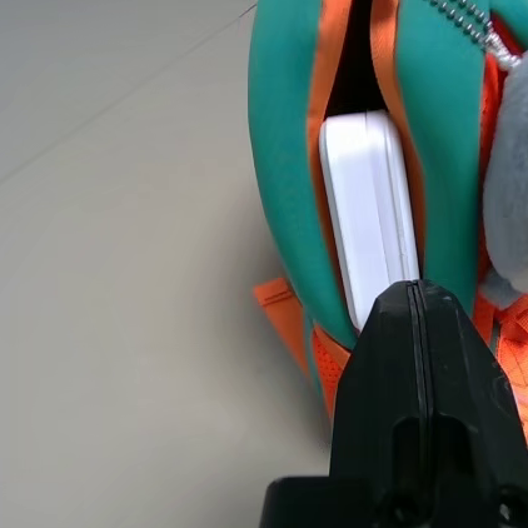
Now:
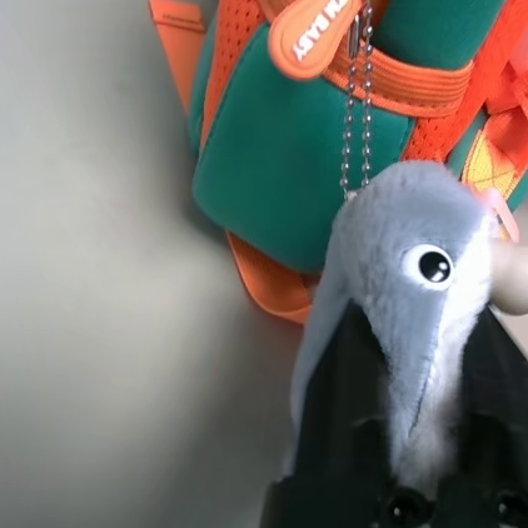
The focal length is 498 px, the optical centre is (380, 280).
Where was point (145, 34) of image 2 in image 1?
[260, 324]
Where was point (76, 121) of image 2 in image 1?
[246, 415]
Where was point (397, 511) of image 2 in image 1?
on the gripper
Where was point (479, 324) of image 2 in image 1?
on the gripper
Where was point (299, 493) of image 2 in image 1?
on the gripper
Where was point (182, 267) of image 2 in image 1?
hidden
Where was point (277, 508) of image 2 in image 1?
on the gripper
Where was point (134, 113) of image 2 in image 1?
[273, 391]
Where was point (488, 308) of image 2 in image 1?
on the gripper
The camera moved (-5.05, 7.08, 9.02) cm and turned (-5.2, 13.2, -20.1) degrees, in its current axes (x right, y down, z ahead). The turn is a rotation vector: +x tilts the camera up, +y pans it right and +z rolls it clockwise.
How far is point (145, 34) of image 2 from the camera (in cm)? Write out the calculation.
Match in image 1: (260, 324)
Lens distortion: small
Without the rotation = (260, 324) rotated by (5.2, -13.2, 20.1) degrees = (131, 212)
Shift in y = 212 - 34 = 178 px
Pixels from centre = 212 - 280 = -68 px
Depth = (focal length * move down - pixels from centre * move ahead) / shift = (498 * 7.08 - (-68) * 9.02) / 178 = (3525.84 - (-613.36)) / 178 = 4139.2 / 178 = 23.3 cm
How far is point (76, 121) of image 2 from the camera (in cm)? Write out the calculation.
Match in image 1: (246, 415)
Lens distortion: small
Without the rotation = (246, 415) rotated by (5.2, -13.2, 20.1) degrees = (83, 300)
Shift in y = 300 - 121 = 179 px
Pixels from centre = 300 - 280 = 20 px
Depth = (focal length * move down - pixels from centre * move ahead) / shift = (498 * 7.08 - 20 * 9.02) / 179 = (3525.84 - 180.4) / 179 = 3345.44 / 179 = 18.7 cm
